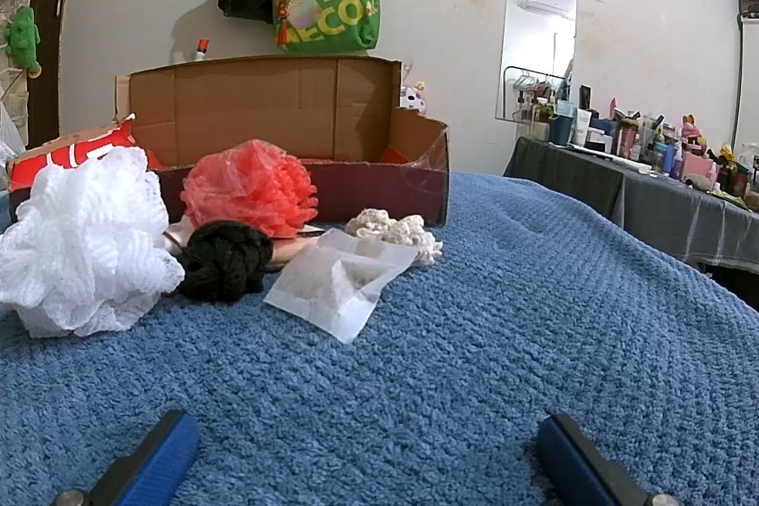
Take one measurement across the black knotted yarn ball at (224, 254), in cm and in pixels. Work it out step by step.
Physical size ≈ 3.6 cm
Edges: (222, 302), (227, 220)
Size in the image = √((227 − 222)² + (302 − 220)²) = 82 px
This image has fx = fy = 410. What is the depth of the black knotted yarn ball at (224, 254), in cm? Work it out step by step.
Depth = focal length × physical size / size in the image = 410 × 3.6 / 82 = 18.0 cm
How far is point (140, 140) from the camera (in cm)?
45.1
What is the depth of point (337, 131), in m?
0.478
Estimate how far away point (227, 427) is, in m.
0.107
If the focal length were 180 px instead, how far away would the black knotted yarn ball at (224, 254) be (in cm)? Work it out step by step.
Depth = focal length × physical size / size in the image = 180 × 3.6 / 82 = 7.9 cm
